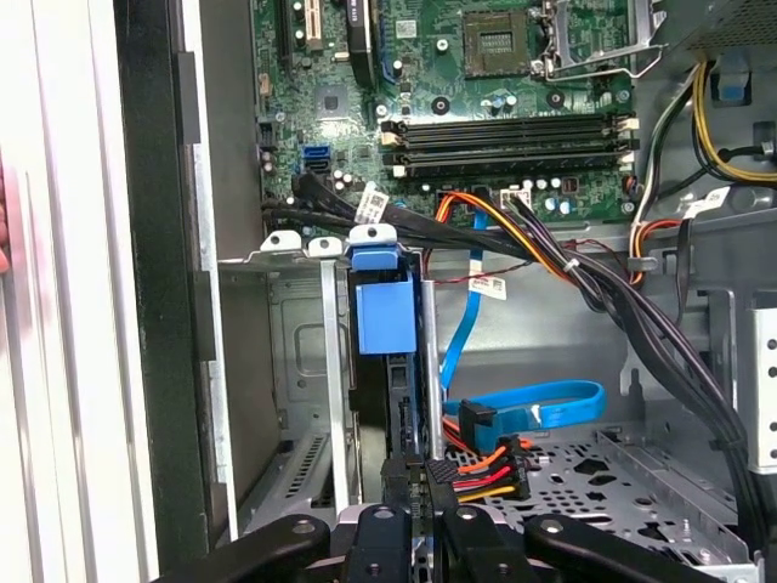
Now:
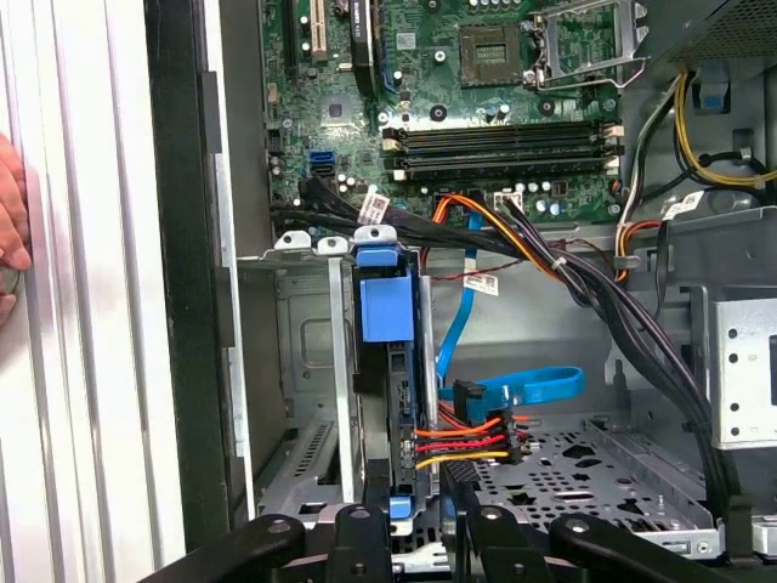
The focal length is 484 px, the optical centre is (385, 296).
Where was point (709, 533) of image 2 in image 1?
[747, 569]
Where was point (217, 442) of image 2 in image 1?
[196, 468]
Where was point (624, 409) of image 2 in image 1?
[638, 419]
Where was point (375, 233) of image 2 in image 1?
[373, 233]
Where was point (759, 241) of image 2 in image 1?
out of view
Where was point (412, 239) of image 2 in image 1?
[413, 240]
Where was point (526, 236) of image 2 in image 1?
[535, 236]
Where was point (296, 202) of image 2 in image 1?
[290, 200]
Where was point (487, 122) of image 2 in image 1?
[492, 114]
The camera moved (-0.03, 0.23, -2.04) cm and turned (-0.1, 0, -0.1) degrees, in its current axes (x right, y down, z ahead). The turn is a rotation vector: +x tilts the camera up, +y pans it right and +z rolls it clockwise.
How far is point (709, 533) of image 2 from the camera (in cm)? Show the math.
In image 1: (747, 569)
Lens distortion: small
With the camera's turn undone = (747, 569) rotated by (0.1, 0, 0.1) degrees = (746, 569)
Disparity in x = 746 - 709 = 37 px
Pixels from centre = 746 - 385 = 361 px
Depth = (focal length * move right - pixels from centre * move ahead) / disparity = (484 * (-0.03) - 361 * (-2.04)) / 37 = (-14.52 - (-736.44)) / 37 = 721.92 / 37 = 19.5 cm
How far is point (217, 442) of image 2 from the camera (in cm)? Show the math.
In image 1: (196, 468)
Lens distortion: small
With the camera's turn undone = (196, 468) rotated by (0.1, 0, 0.1) degrees = (196, 467)
Disparity in y = 467 - 442 = 25 px
Pixels from centre = 467 - 296 = 171 px
Depth = (focal length * move down - pixels from centre * move ahead) / disparity = (484 * 0.23 - 171 * (-2.04)) / 25 = (111.32 - (-348.84)) / 25 = 460.16 / 25 = 18.4 cm
